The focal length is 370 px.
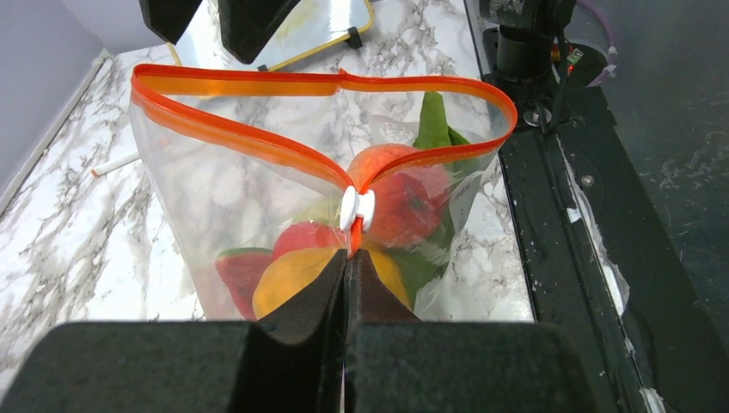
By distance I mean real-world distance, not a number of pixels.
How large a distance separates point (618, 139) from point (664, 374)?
23.5 centimetres

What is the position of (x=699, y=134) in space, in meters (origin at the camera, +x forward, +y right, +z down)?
(0.378, 0.340, -0.078)

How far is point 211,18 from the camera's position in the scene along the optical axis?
21.41 inches

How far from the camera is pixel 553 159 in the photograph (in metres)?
0.40

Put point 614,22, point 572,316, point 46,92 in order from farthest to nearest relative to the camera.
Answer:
point 46,92, point 614,22, point 572,316

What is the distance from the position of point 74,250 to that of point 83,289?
0.07 metres

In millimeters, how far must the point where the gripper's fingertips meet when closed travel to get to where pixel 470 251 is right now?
240

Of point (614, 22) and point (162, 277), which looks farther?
point (614, 22)

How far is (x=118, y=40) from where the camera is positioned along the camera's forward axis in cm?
78.4

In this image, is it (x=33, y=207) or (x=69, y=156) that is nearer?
(x=33, y=207)

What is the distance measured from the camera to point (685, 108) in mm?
397

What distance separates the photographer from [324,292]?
0.321 ft

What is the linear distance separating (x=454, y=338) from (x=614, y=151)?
1.439 ft

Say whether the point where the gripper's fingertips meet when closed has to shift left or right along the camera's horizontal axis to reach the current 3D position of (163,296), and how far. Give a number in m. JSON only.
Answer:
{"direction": "left", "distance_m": 0.218}

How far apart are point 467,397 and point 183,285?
0.44 meters

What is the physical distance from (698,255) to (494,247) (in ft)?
0.55

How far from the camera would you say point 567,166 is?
1.269ft

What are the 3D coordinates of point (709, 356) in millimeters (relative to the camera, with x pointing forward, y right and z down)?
(275, 254, 108)

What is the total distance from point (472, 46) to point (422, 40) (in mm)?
77

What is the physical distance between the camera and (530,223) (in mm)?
365

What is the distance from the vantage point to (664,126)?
39.1 cm

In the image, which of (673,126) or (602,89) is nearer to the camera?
(673,126)

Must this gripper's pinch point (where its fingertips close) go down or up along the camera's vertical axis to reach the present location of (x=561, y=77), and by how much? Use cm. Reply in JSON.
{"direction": "up", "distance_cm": 16.4}

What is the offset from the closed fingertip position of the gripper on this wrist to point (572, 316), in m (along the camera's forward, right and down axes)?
(0.163, 0.180, 0.070)

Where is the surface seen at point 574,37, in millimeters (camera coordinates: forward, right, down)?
(498, 280, -235)

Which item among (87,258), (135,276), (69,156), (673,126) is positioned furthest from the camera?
(69,156)

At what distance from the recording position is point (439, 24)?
1.899 ft
